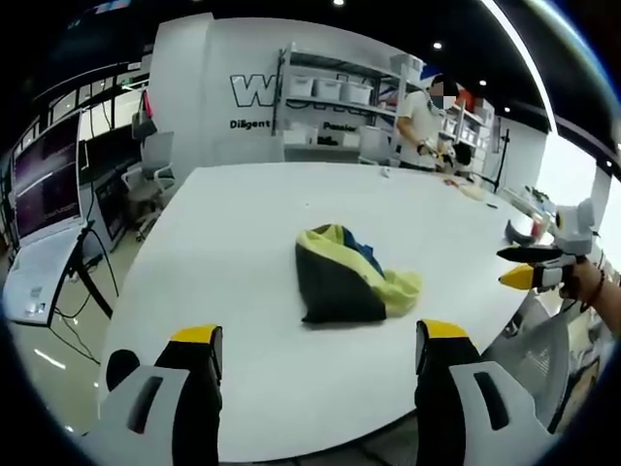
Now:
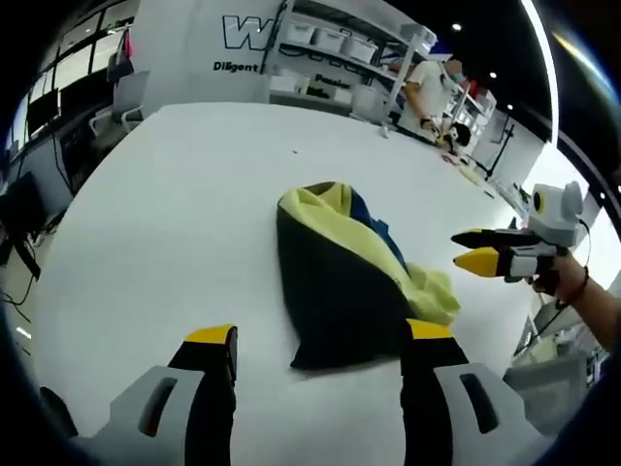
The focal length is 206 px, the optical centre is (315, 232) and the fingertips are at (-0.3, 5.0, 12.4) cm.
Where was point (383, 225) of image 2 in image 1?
[368, 248]
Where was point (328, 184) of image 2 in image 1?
[327, 226]
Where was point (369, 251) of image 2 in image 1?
[355, 266]
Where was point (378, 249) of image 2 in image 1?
[361, 264]
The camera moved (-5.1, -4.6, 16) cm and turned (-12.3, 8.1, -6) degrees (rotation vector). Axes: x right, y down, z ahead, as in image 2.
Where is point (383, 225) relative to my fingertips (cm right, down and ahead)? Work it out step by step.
Same point in image 1: (368, 248)
Lens distortion: small
With the camera's turn undone = (368, 248) rotated by (12.3, -8.1, 6) degrees = (338, 208)
Shift in x = 338 - 383 = -45 px
Pixels from centre = 338 - 315 = 23 px
Depth = (focal length * move right - pixels from centre * move ahead) / shift = (206 * (-5.1) - 23 * 16) / (-45) = (-1050.6 - 368) / (-45) = -1418.6 / (-45) = 31.5 cm
Right of the camera ~ 10.9 cm
Down from the camera ~ -1.1 cm
From the fingertips = (right, down, depth) - fingertips = (10.9, -1.1, 31.5) - (-0.3, 5.0, 12.4) = (11.2, -6.1, 19.1) cm
Is that point where the fingertips would close? no
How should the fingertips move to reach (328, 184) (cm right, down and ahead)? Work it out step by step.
Same point in image 1: (327, 226)
Lens distortion: small
With the camera's turn undone = (327, 226) rotated by (12.3, -8.1, 6) degrees = (301, 181)
Shift in x = 301 - 328 = -27 px
Pixels from centre = 301 - 315 = -14 px
Depth = (focal length * move right - pixels from centre * move ahead) / shift = (206 * (-5.1) - (-14) * 16) / (-27) = (-1050.6 - (-224)) / (-27) = -826.6 / (-27) = 30.6 cm
Right of the camera = (x - centre x) * depth / focal length = (328 - 315) * 30.6 / 206 = 1.9 cm
Down from the camera = (y - centre y) * depth / focal length = (184 - 232) * 30.6 / 206 = -7.1 cm
From the fingertips = (right, down, depth) - fingertips = (1.9, -7.1, 30.6) - (-0.3, 5.0, 12.4) = (2.2, -12.1, 18.2) cm
Is that point where the fingertips would close? no
